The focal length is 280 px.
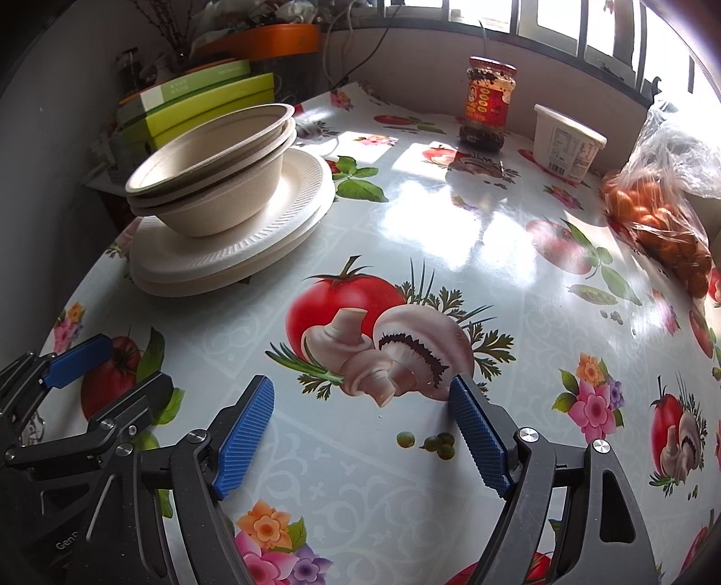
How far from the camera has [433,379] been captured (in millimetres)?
124

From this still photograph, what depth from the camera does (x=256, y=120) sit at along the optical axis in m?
0.179

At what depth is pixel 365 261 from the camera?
0.173 meters

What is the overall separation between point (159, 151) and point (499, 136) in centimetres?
39.6

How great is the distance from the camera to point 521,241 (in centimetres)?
18.7

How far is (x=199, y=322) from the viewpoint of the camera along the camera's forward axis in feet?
0.482

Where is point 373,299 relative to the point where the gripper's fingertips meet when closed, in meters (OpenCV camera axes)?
(0.006, -0.040, 0.025)

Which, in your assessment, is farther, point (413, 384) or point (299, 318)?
point (299, 318)

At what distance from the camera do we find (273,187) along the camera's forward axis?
0.173m

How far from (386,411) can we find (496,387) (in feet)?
0.182

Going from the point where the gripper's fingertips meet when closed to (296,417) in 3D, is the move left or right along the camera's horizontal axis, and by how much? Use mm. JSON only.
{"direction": "left", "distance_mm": 29}

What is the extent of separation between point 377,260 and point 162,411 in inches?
6.13

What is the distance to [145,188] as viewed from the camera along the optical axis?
0.357ft

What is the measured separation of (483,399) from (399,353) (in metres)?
0.051

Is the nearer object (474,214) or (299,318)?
(299,318)

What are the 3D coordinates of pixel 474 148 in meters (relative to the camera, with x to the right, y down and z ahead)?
(0.159, -0.218, 0.316)

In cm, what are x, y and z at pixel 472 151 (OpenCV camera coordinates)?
(15.2, -20.9, 31.0)

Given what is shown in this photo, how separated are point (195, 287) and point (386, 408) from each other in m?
0.125

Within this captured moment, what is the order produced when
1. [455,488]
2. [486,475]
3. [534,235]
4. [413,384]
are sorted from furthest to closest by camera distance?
[534,235], [413,384], [455,488], [486,475]

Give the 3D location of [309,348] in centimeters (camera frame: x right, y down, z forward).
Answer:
(-2.5, 2.1, 13.6)

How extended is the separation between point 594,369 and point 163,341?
10.36 inches

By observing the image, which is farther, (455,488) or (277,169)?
(277,169)

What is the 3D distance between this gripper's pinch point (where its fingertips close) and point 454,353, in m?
0.048

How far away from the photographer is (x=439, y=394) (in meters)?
0.119

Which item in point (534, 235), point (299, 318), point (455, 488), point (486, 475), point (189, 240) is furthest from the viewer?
point (534, 235)

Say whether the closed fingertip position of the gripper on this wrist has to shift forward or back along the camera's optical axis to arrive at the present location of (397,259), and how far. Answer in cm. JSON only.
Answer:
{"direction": "forward", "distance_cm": 4.4}

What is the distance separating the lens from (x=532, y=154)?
0.336 meters
